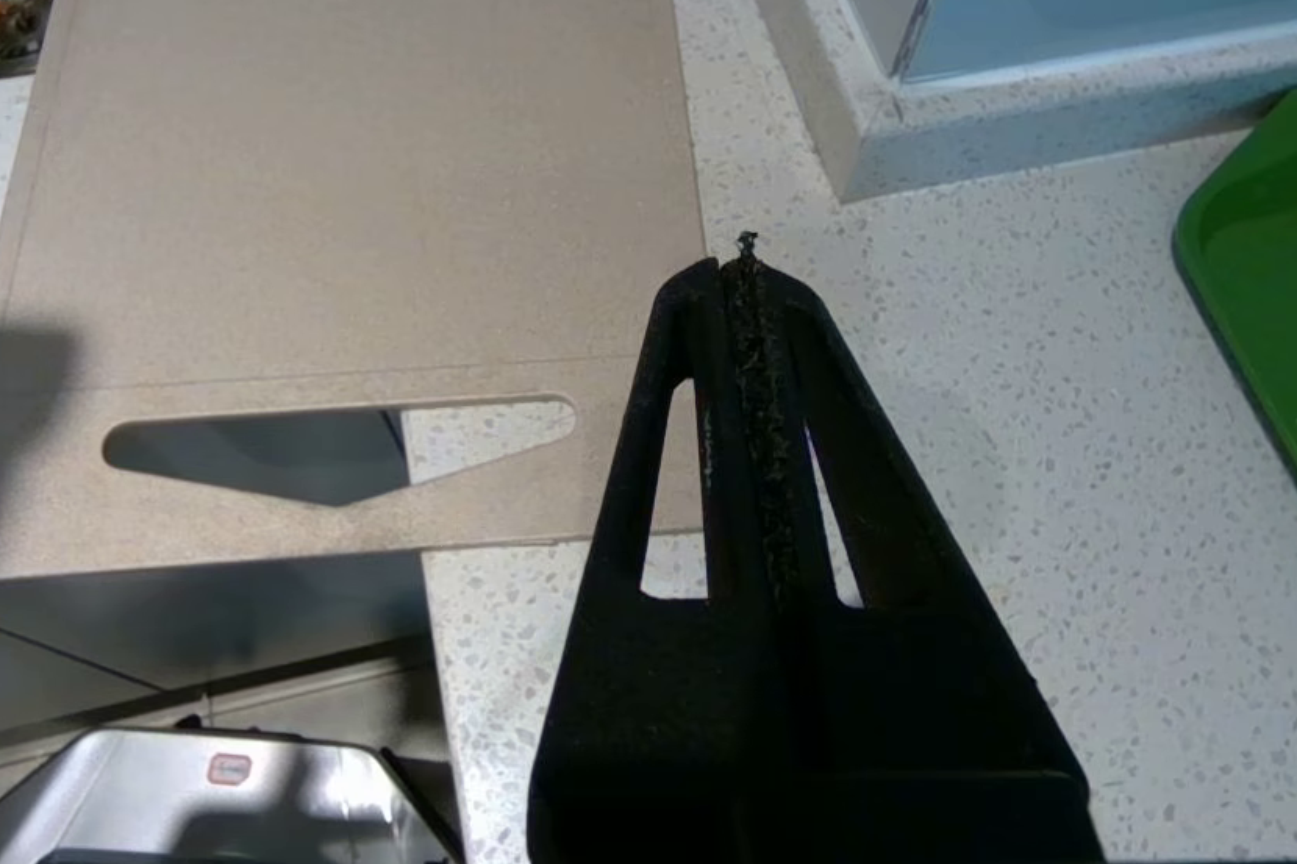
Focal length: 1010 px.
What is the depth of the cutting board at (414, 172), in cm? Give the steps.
Actual span ≈ 25.5 cm
Edges: (13, 179), (693, 168)
Span in pixels = √((693 - 13)² + (179 - 168)²) = 680 px
Distance from the camera = focal length × actual span / span in pixels = 1010 × 25.5 / 680 = 37.9 cm
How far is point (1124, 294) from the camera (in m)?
0.374
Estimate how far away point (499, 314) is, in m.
0.353
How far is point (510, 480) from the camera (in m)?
0.326
